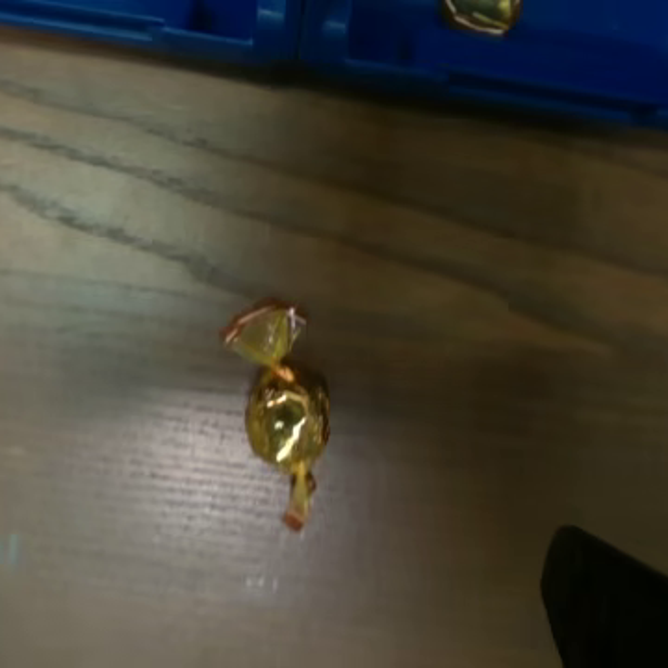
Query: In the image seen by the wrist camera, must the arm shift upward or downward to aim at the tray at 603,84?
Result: up
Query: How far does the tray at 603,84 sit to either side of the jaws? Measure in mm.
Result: right by 69 mm
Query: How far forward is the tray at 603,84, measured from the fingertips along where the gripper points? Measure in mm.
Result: 65 mm
